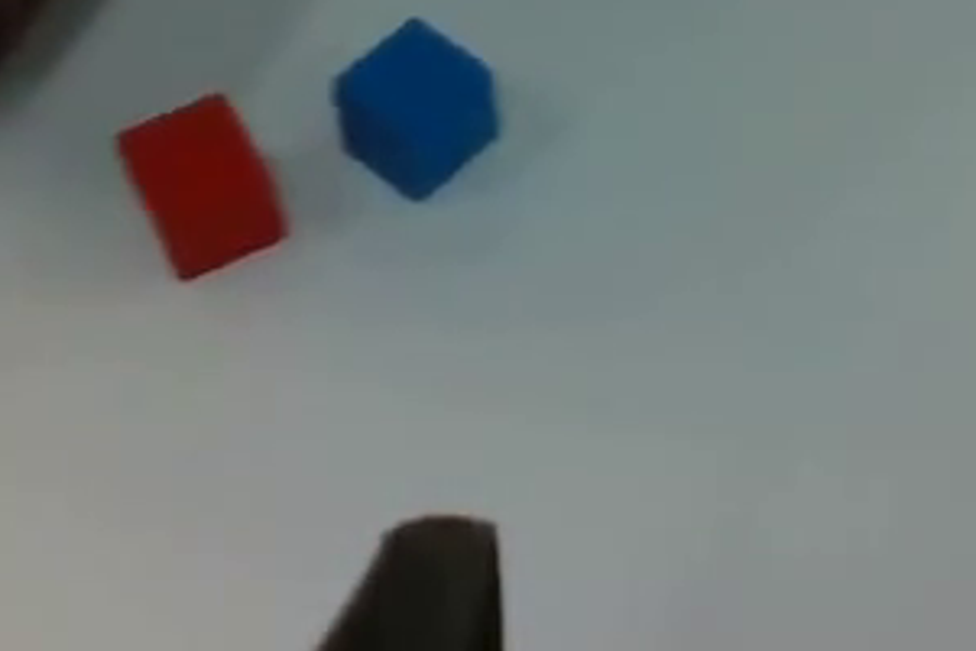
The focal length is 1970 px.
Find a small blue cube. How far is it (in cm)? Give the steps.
Position in the image: (410, 108)
Edges: (362, 162), (472, 52)
Apparent span = √((472 - 362)² + (162 - 52)²) = 156 px
True span ≈ 4.0 cm
Depth = focal length × true span / apparent span = 1970 × 4.0 / 156 = 50.5 cm
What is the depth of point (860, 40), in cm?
52.1
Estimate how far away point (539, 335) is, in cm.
46.4
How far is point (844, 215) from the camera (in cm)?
48.3
